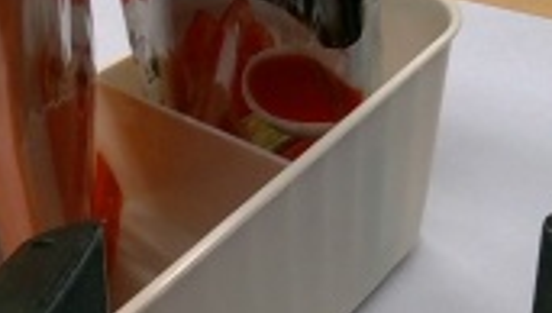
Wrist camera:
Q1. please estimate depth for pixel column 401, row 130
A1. Approx. 8.0 inches

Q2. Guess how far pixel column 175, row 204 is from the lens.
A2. Approx. 10.2 inches

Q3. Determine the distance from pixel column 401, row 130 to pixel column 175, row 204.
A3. Approx. 3.8 inches

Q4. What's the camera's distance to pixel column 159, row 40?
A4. Approx. 10.1 inches

